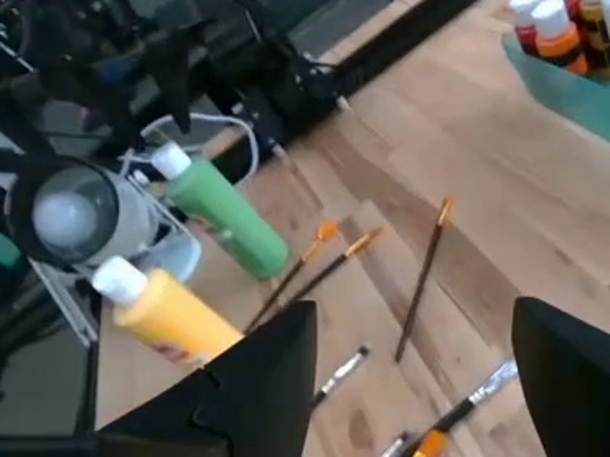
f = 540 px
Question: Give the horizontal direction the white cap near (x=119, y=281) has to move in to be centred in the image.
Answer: right

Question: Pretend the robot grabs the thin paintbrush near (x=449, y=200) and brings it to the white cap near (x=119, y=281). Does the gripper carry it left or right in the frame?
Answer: left

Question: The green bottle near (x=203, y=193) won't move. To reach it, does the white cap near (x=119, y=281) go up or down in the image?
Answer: up

